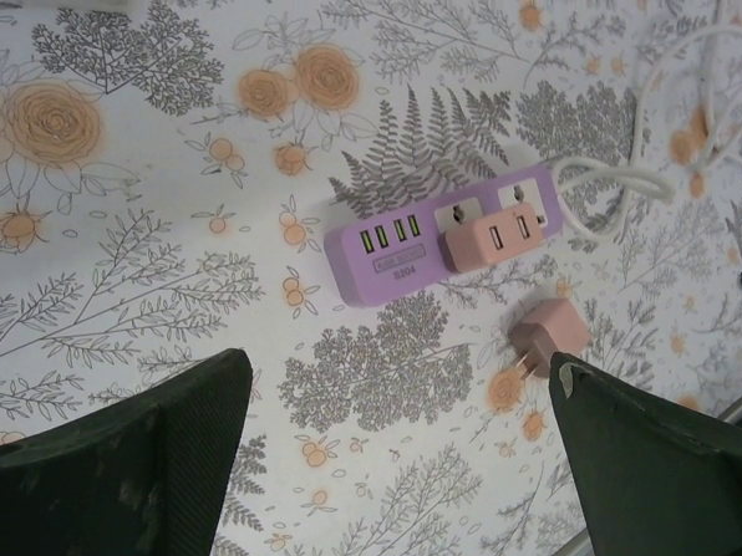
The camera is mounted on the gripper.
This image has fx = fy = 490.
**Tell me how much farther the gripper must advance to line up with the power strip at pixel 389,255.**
approximately 0.117 m

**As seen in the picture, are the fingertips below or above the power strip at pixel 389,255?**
below

